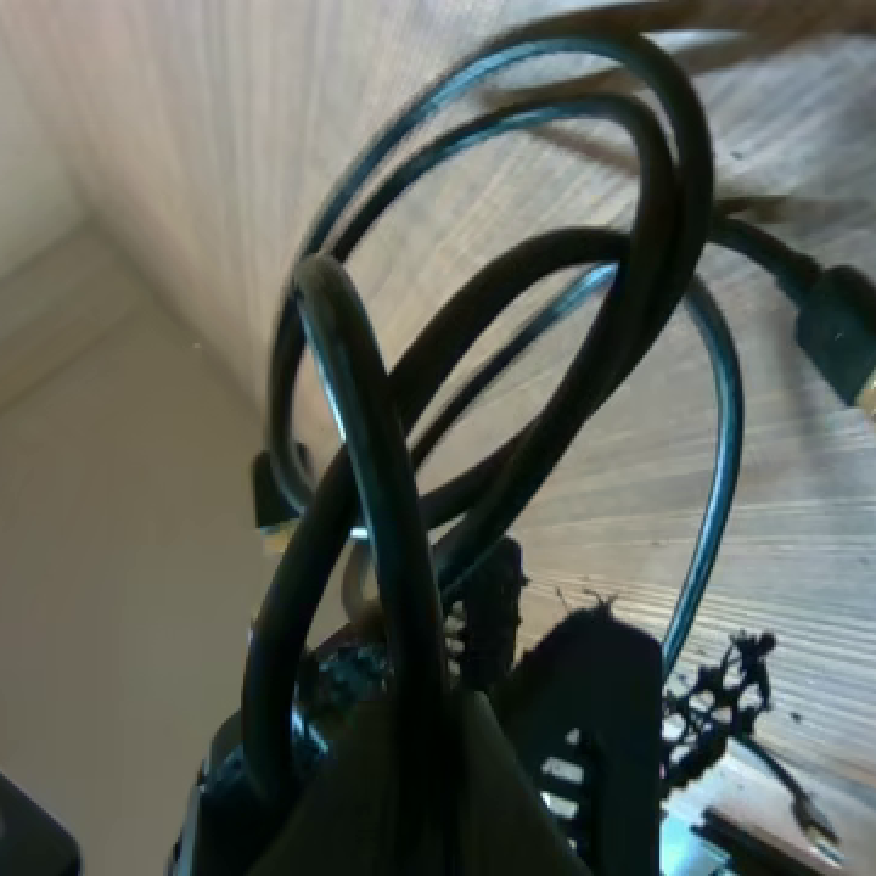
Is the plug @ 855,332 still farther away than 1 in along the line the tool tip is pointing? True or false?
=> True
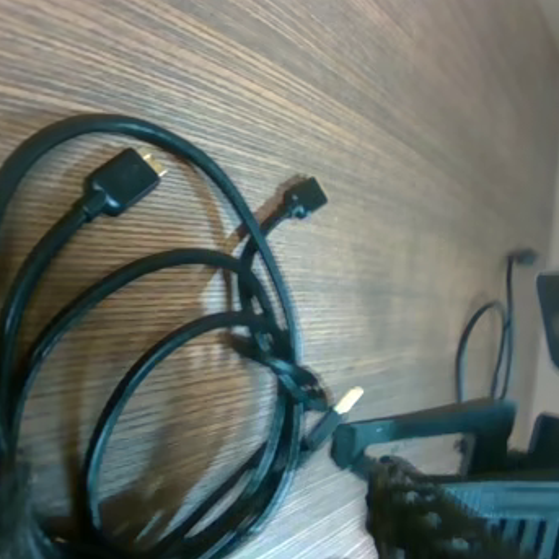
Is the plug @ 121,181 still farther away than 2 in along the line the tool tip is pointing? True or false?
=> True
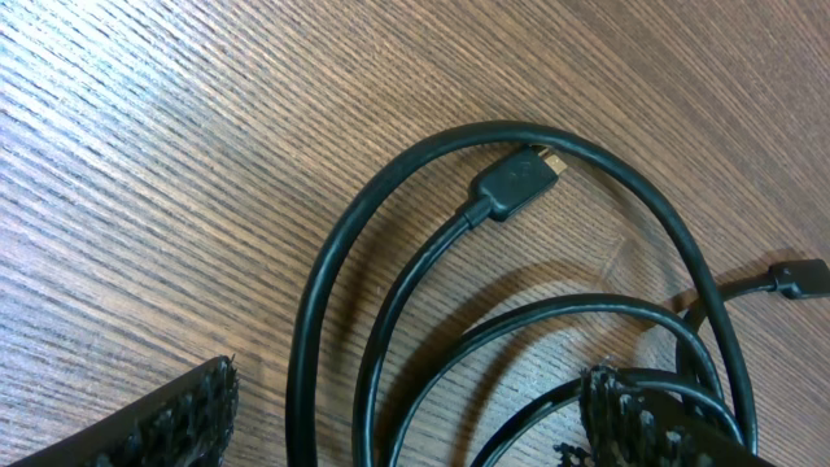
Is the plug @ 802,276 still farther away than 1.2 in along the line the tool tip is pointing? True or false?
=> True
